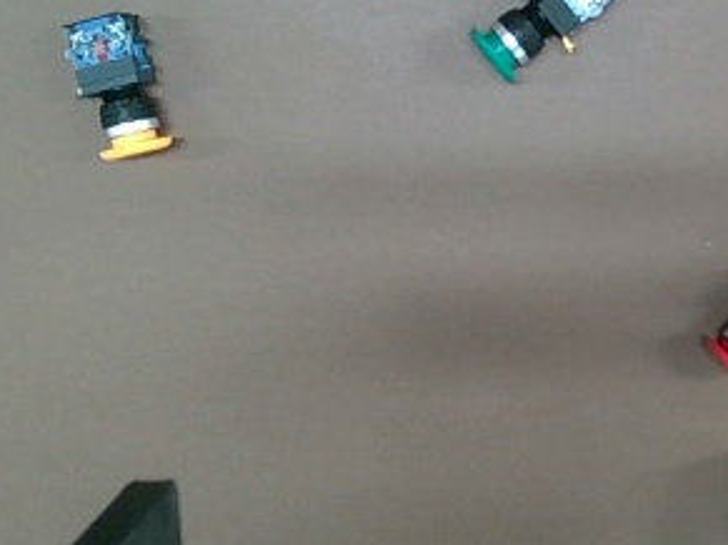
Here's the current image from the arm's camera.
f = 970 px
Which is at less depth: pixel (76,528) or pixel (441,56)?
pixel (441,56)

In this picture, how far from the camera is the yellow button at (116,83) in m?
~0.549 meters

Depth estimate for pixel (156,188), please. Answer in m.
~0.593 meters

